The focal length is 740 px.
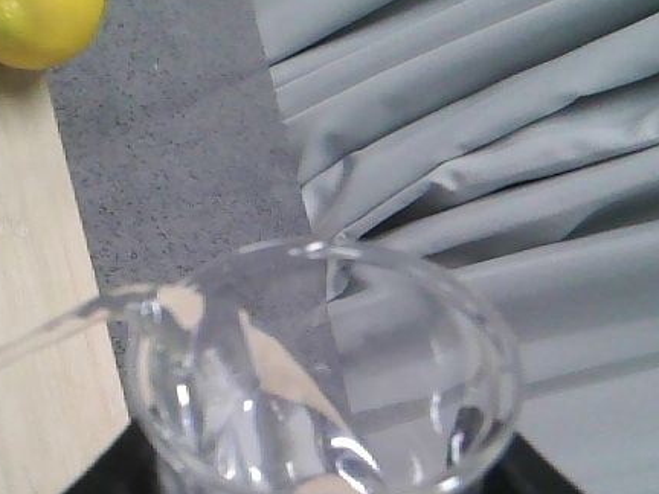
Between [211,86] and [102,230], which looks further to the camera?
[211,86]

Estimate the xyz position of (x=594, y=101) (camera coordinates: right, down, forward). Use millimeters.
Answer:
(208, -114, 594)

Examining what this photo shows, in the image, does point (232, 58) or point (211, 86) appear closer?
point (211, 86)

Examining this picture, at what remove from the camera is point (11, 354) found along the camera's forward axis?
1.033 feet

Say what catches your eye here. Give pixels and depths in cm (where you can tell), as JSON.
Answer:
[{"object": "grey curtain", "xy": [562, 141], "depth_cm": 58.8}, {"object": "clear glass beaker", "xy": [319, 429]}, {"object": "thin clear stream", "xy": [14, 346]}]

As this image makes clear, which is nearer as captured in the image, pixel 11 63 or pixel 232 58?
pixel 11 63

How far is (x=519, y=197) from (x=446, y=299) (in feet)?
1.617

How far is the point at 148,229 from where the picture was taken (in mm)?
461

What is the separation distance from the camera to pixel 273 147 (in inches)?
26.22

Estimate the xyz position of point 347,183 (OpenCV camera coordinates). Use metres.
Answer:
(0.016, -0.058, 0.681)

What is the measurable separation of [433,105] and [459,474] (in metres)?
0.587

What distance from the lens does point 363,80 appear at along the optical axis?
2.199ft

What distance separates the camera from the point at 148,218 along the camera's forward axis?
1.522 feet

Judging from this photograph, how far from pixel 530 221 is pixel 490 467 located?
0.527 meters

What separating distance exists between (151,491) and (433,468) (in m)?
0.052

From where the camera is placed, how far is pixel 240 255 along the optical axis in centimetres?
11.3

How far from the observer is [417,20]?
663 mm

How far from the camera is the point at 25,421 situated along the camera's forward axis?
0.311 metres
